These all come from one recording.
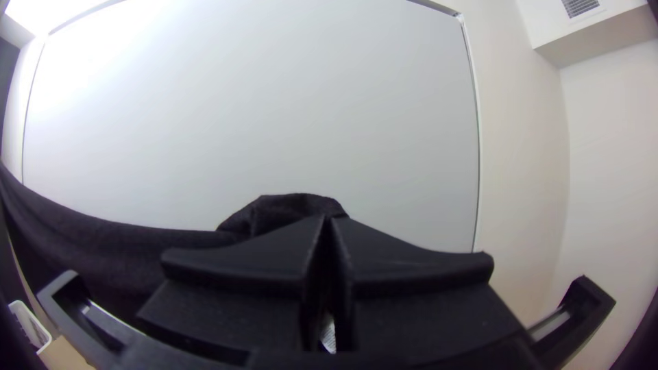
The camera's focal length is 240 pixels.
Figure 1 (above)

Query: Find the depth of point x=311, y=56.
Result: about 22.2 in
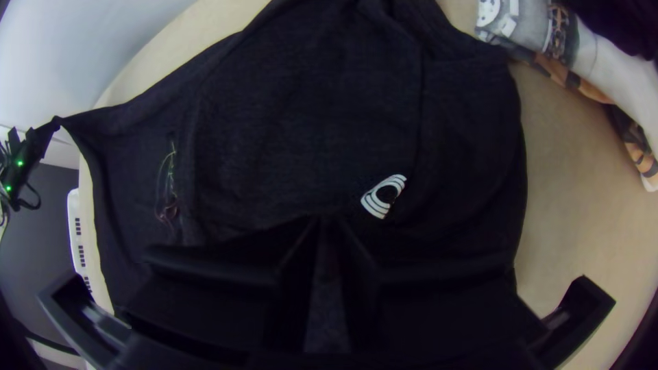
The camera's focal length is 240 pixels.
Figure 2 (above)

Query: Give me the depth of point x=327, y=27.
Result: about 5.7 in
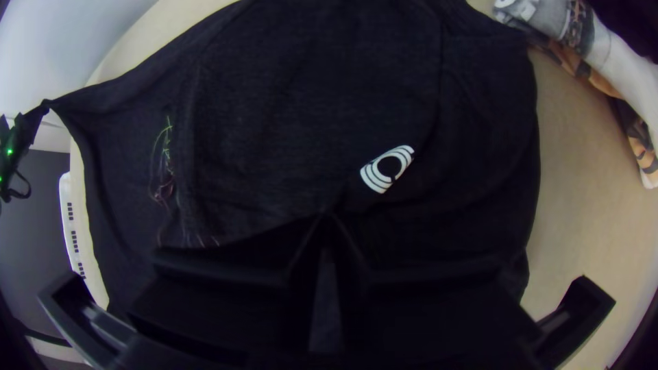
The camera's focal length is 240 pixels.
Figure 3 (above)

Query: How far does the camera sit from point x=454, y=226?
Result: about 4.3 in
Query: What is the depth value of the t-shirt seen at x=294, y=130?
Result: about 5.5 in
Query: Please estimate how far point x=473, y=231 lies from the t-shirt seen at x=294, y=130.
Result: about 4.6 in
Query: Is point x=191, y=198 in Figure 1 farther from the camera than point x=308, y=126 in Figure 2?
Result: yes
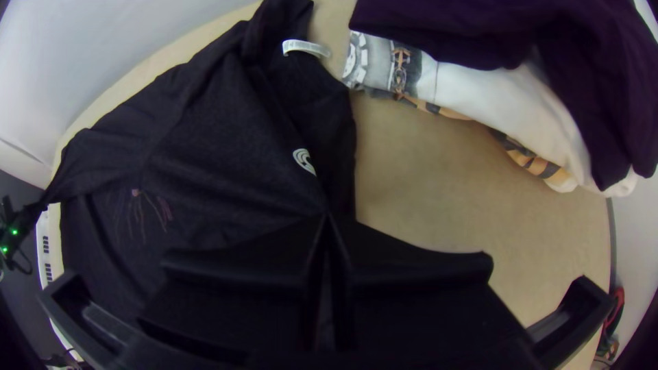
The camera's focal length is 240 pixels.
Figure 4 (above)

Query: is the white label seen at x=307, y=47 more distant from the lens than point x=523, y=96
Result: yes
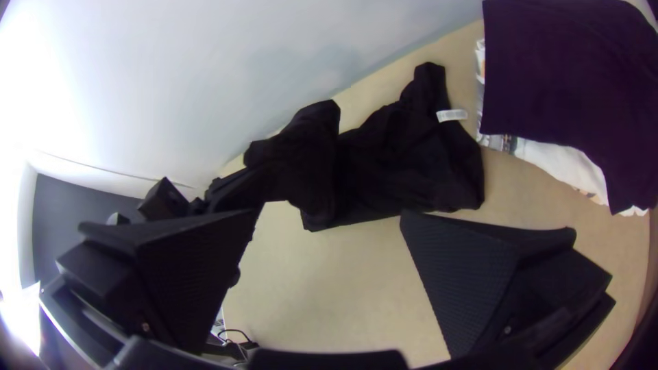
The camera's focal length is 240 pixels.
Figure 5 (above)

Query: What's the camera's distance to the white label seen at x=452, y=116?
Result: about 12.4 in
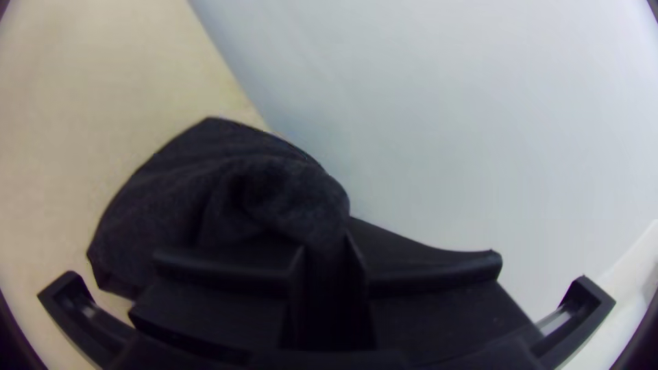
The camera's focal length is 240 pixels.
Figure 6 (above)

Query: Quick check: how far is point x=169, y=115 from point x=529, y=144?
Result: about 18.2 in
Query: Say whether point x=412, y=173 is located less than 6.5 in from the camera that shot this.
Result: no
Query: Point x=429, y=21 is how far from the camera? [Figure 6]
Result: about 9.6 in
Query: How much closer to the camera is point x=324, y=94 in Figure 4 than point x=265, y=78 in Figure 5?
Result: 11.9 in
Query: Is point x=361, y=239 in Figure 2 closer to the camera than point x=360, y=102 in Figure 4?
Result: yes
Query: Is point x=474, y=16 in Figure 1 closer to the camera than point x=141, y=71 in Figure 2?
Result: no
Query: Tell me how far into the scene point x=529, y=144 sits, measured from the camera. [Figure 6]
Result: about 10.0 in
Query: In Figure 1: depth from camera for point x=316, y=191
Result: about 21.7 in
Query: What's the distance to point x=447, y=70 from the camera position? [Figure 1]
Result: about 25.6 in
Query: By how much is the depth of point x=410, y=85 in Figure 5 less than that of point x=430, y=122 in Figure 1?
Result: 10.3 in
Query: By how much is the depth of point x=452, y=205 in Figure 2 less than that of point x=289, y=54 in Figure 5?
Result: 13.2 in
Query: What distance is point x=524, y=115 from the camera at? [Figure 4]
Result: about 4.3 in
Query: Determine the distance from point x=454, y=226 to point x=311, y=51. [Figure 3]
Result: about 5.3 in
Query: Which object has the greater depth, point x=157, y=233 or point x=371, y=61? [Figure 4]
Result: point x=157, y=233
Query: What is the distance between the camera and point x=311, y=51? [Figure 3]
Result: about 5.5 in
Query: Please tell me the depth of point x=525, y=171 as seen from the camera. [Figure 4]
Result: about 6.2 in
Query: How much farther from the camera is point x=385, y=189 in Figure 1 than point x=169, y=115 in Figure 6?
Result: 15.7 in
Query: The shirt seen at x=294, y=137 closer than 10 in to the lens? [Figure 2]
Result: yes
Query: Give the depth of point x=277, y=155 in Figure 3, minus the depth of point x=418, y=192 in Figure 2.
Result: 1.0 in
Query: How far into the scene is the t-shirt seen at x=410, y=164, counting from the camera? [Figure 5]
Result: about 13.5 in
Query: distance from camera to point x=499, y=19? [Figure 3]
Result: about 4.0 in
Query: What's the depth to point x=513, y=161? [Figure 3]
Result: about 3.9 in
